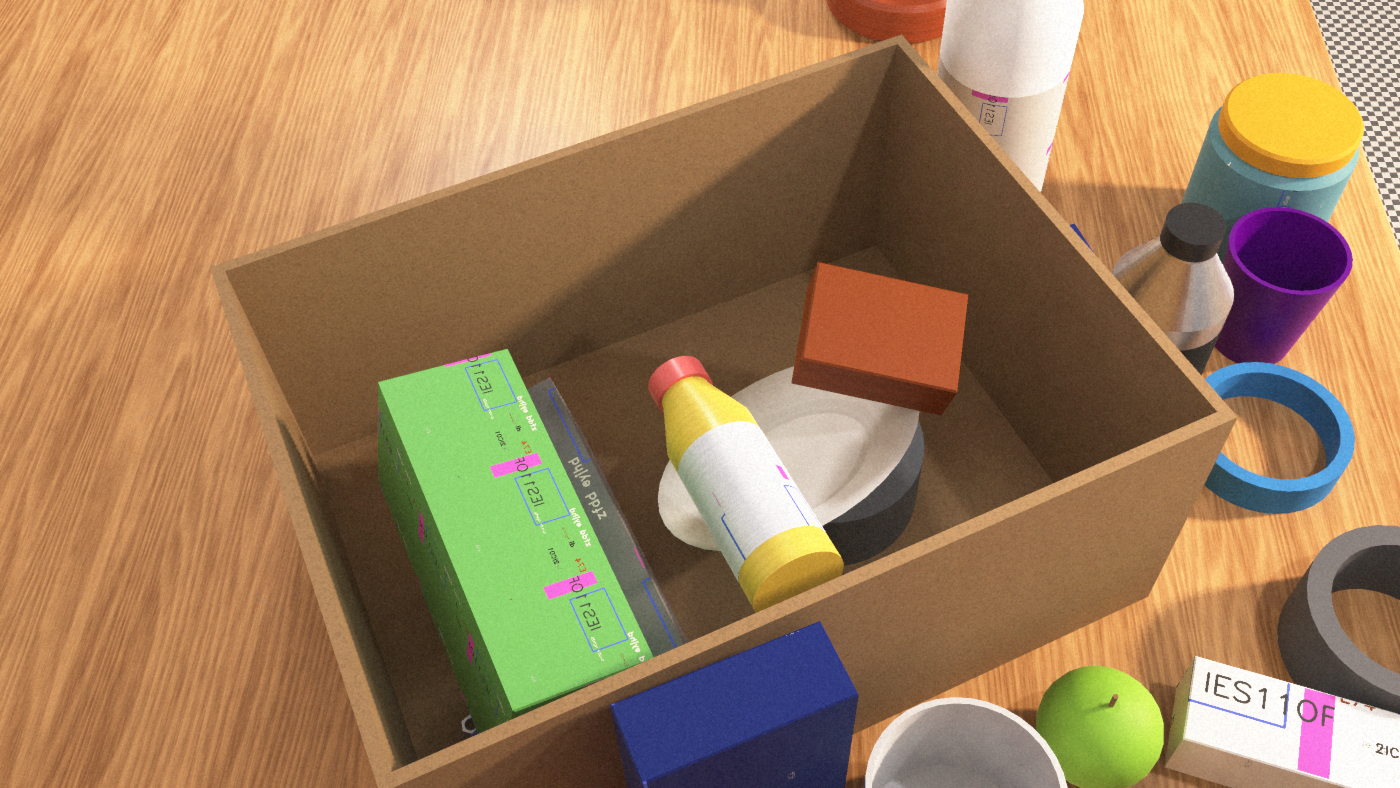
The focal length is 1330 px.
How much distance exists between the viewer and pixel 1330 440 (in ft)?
2.558

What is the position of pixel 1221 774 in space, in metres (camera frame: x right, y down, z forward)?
(0.259, 0.189, 0.661)

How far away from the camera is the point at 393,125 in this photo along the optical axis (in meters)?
0.984

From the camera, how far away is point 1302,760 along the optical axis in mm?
638

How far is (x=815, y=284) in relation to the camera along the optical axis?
2.153 ft

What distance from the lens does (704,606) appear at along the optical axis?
736 mm

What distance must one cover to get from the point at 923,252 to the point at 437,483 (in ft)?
1.215

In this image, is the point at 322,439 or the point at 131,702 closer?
the point at 131,702

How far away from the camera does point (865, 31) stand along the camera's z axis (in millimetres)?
1017

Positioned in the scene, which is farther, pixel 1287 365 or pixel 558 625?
pixel 1287 365

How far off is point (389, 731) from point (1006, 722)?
0.915 ft

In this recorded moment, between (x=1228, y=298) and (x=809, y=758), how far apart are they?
345mm

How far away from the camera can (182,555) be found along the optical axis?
770 millimetres

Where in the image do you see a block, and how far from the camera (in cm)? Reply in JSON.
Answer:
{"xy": [881, 339], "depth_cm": 64.8}

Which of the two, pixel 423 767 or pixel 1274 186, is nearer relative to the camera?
pixel 423 767

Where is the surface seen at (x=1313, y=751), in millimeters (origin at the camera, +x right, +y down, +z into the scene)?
(294, 172, 640)

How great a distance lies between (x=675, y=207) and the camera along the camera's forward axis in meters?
0.780

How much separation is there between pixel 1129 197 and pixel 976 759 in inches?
17.12
